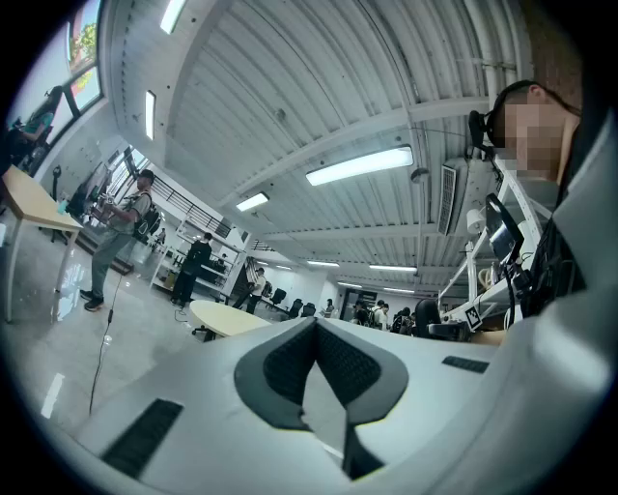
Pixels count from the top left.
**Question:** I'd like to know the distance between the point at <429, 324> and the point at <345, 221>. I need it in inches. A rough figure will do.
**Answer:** Roughly 114 inches in a straight line.

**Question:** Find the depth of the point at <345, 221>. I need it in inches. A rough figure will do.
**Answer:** Approximately 120 inches.

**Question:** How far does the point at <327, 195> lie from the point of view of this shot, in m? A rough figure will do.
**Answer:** The camera is 2.48 metres from the point at <327, 195>.

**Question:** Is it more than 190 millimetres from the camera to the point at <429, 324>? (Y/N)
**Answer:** Y

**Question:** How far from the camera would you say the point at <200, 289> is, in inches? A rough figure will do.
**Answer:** The point at <200, 289> sits about 153 inches away.

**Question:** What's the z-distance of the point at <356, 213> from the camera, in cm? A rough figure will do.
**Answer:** Close to 266 centimetres.

